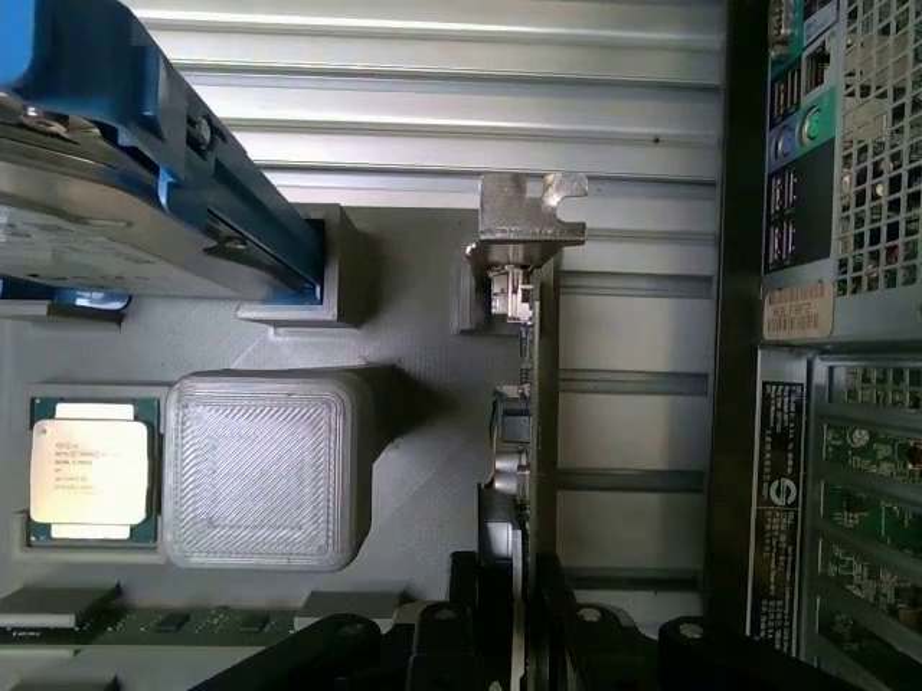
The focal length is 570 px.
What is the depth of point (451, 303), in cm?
21.9
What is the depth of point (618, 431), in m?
0.22
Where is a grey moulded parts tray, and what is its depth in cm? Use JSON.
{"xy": [270, 452], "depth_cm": 7.8}
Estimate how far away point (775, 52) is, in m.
0.20
